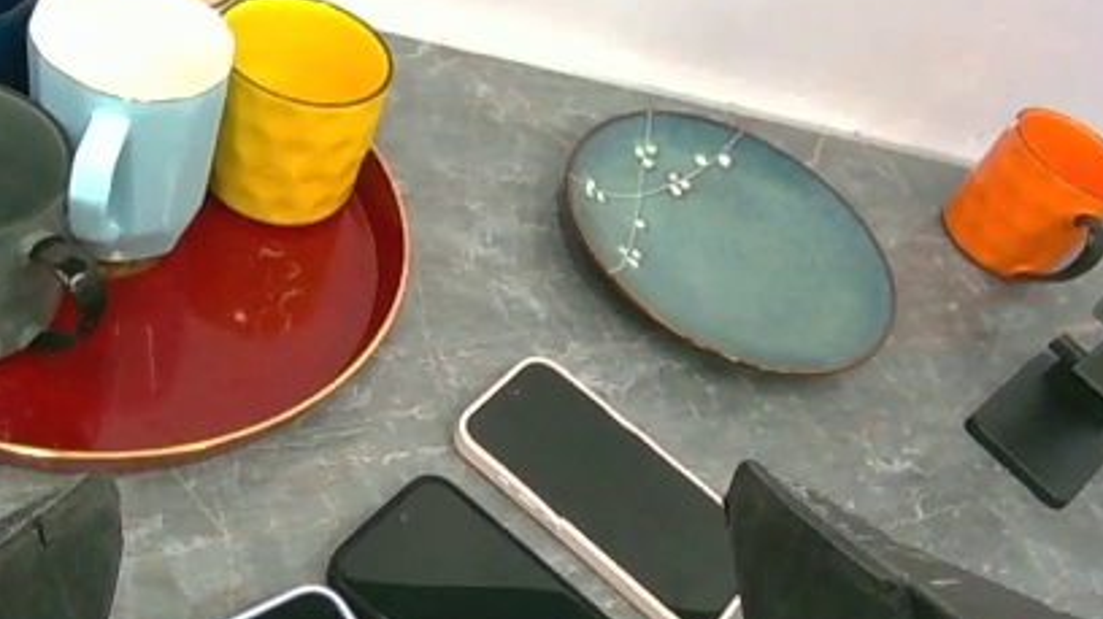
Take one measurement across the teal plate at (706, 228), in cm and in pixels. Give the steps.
Actual size ~ 20.9 cm
Edge pixels: (576, 147), (883, 339)
Apparent size = sqrt((883 - 576)**2 + (339 - 147)**2) = 362 px
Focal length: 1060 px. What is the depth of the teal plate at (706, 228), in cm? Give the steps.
Depth = focal length * actual size / apparent size = 1060 * 20.9 / 362 = 61.2 cm
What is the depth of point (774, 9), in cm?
73.9
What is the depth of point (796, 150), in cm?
75.2
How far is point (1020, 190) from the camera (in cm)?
68.3
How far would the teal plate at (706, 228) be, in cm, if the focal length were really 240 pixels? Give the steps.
Depth = focal length * actual size / apparent size = 240 * 20.9 / 362 = 13.9 cm
